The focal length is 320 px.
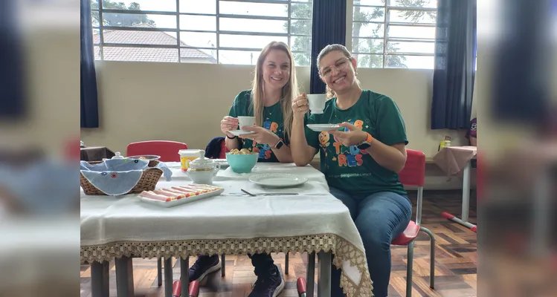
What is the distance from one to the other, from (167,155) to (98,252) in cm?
132

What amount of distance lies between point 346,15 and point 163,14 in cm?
198

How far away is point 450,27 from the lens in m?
3.50

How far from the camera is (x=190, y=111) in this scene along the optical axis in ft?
11.2

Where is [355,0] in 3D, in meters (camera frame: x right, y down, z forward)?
(0.87, -1.67, 3.57)

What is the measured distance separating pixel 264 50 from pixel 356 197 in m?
1.01

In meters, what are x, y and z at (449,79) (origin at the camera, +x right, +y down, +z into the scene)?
(1.92, -0.77, 3.56)

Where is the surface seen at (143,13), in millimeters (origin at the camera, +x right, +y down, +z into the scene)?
(-1437, -1433, 3363)

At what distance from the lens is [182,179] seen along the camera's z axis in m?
1.18

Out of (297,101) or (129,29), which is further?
(129,29)

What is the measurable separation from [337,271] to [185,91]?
2.81m

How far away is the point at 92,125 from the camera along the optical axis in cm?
318

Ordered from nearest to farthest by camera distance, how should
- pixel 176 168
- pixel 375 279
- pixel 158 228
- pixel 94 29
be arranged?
pixel 158 228 < pixel 375 279 < pixel 176 168 < pixel 94 29

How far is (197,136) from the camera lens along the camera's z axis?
3.45 meters

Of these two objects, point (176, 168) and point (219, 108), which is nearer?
point (176, 168)

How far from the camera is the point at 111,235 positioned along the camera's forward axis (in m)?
0.71

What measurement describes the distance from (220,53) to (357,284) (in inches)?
125

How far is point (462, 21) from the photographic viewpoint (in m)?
3.49

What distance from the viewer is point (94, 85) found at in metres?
3.15

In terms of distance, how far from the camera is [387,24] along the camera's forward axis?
375 centimetres

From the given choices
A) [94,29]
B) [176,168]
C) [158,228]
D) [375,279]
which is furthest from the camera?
[94,29]

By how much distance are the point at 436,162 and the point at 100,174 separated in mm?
3199
